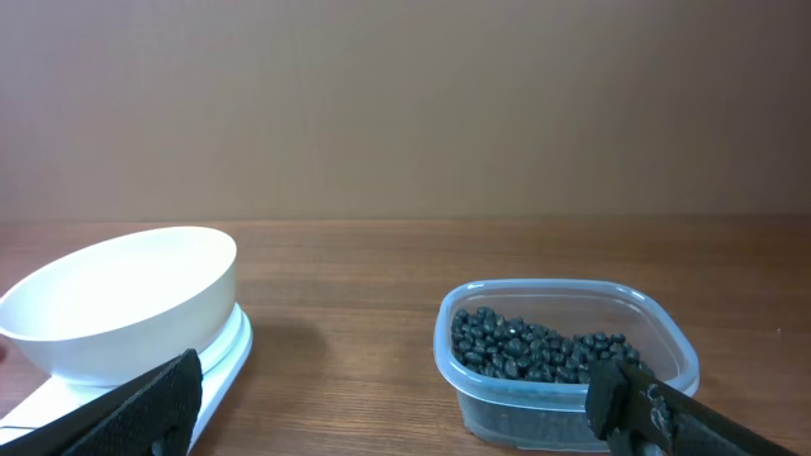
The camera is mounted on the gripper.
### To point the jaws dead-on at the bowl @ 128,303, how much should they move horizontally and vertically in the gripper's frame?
Left 248 millimetres and down 144 millimetres.

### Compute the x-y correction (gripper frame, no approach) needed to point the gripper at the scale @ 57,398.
Left 267 millimetres and down 181 millimetres.

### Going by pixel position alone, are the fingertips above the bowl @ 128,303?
No.

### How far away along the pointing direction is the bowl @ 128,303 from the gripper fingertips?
232 millimetres.

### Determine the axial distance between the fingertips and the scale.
158 millimetres.

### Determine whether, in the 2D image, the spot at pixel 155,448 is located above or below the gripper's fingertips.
Below.

